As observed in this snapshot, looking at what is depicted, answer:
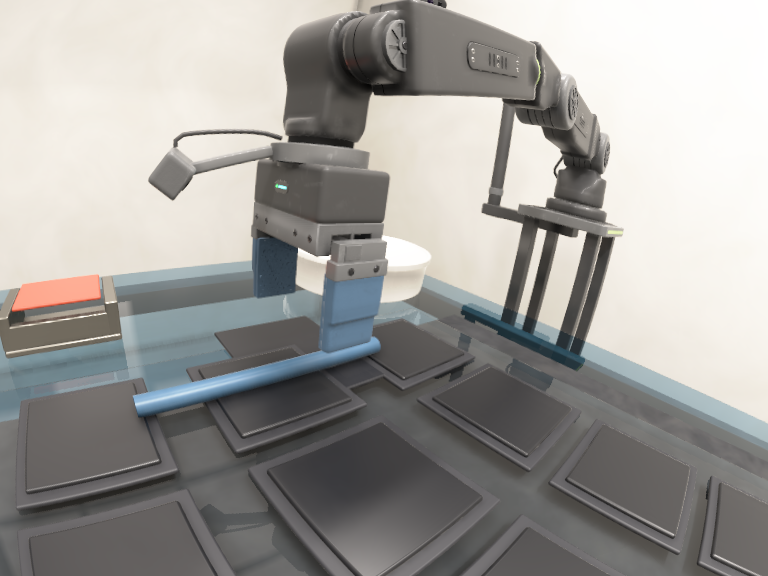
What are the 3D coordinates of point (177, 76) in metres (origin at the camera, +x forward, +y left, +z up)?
(1.288, 0.895, 0.916)

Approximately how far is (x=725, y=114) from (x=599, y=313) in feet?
2.499

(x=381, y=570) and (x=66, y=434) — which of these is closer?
(x=381, y=570)

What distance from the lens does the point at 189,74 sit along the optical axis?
1.320 metres

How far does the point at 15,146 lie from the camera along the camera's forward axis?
90.2 cm

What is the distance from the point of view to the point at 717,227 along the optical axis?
772 millimetres

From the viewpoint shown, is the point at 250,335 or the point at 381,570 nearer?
the point at 381,570

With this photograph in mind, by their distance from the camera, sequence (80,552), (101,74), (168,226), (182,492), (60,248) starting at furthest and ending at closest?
(168,226) > (60,248) > (101,74) > (182,492) > (80,552)

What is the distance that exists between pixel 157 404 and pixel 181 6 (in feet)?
5.788

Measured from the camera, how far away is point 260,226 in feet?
0.887

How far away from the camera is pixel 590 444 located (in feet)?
0.810

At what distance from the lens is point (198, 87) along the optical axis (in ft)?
4.503

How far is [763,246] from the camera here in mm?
667

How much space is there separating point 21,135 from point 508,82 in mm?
1709

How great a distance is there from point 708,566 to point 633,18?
4.544ft

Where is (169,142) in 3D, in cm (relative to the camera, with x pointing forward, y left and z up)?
(138.1, 93.6, 63.5)

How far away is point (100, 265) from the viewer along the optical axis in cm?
133.0

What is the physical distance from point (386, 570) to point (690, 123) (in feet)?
4.128

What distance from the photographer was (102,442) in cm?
17.6

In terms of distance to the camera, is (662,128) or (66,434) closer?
(66,434)

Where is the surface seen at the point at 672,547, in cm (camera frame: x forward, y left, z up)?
(14.6, -17.9, -16.1)

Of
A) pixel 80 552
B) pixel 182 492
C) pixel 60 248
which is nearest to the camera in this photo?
pixel 80 552

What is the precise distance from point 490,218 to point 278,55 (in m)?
1.285
